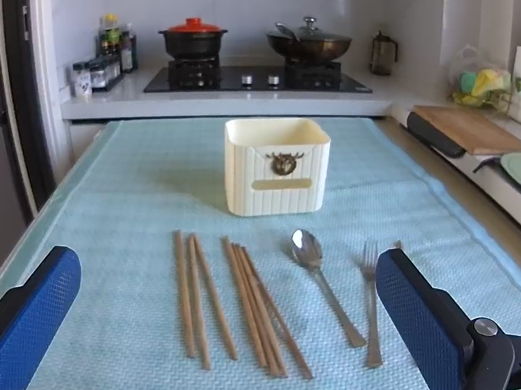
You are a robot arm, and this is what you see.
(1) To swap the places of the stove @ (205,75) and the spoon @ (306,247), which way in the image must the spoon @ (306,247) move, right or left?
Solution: left
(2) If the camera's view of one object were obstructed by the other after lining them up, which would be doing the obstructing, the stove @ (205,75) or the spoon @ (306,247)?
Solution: the spoon
